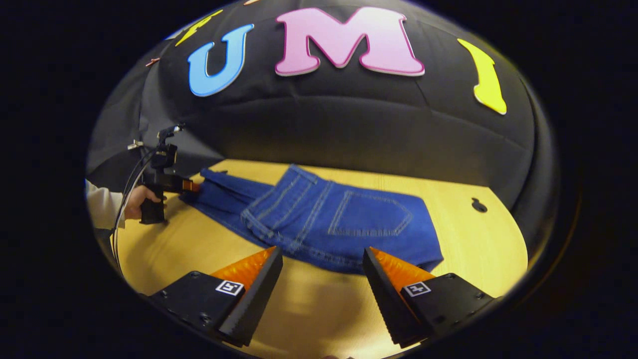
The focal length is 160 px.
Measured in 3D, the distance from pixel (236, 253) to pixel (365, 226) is 235 mm.
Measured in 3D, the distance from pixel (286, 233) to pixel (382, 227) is 152 mm.
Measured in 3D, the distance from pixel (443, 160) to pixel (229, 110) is 712 mm.
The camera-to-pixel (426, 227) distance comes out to 212 mm.
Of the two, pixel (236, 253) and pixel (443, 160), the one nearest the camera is pixel (236, 253).
